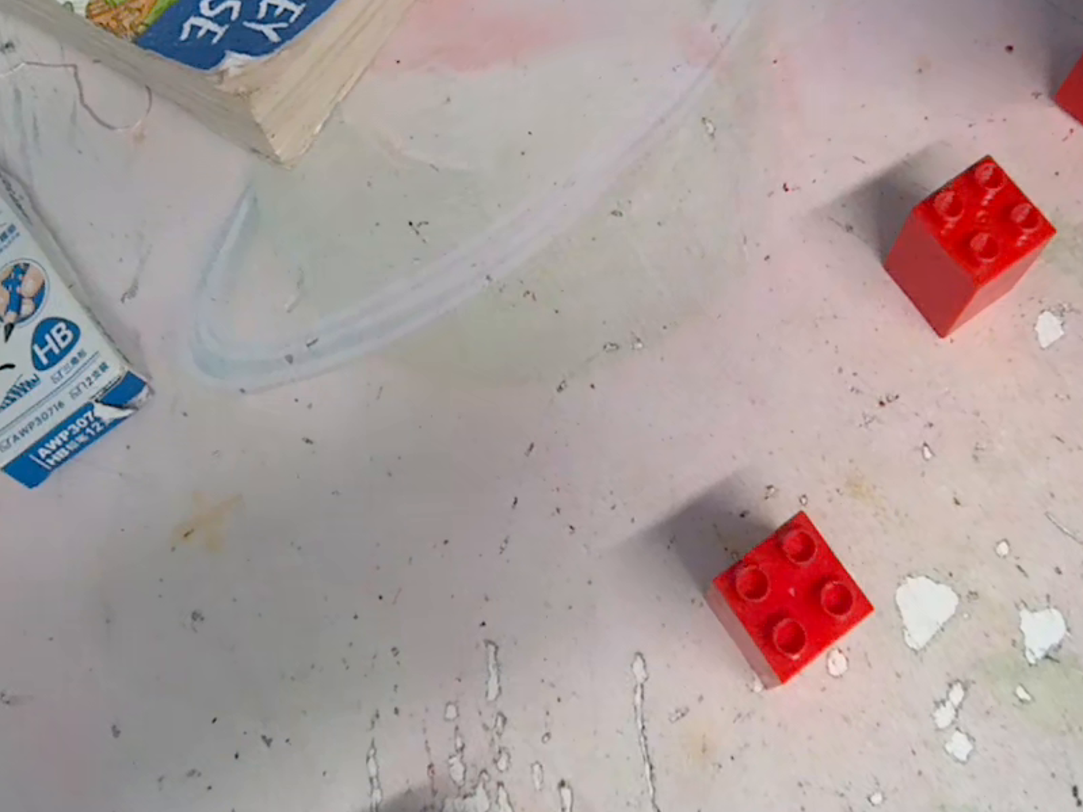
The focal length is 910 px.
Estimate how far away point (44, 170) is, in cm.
33.9
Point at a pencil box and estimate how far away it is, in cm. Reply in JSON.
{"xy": [41, 380], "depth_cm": 29.9}
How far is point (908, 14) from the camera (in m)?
0.347
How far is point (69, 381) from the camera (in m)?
0.298
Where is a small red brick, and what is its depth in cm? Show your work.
Pixel: (792, 599)
Opposite edges: (736, 639), (839, 563)
Size in pixels = sqrt((839 - 736)^2 + (639 - 563)^2) = 128 px
Real size: about 3.4 cm
Depth = focal length * real size / size in pixels = 910 * 3.4 / 128 = 24.2 cm
